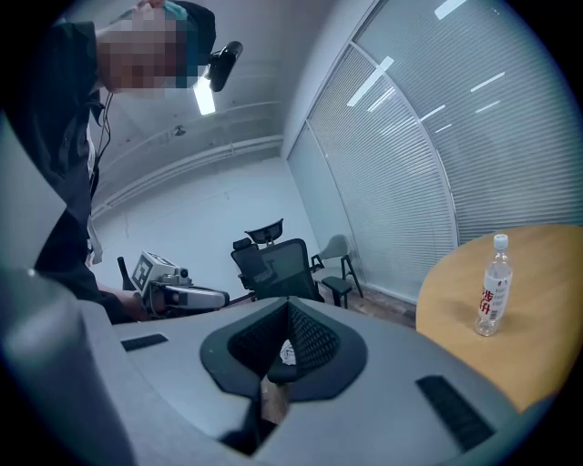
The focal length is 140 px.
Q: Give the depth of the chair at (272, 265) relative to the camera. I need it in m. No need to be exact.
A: I'd say 1.04 m.
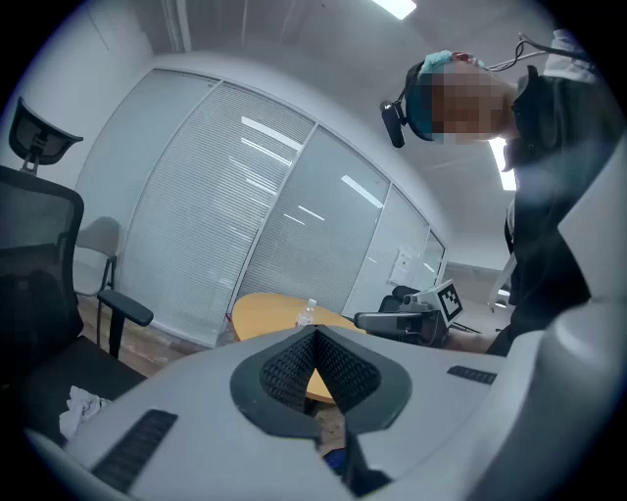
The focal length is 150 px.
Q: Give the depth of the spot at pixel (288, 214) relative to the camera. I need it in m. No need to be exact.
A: I'd say 1.23 m.
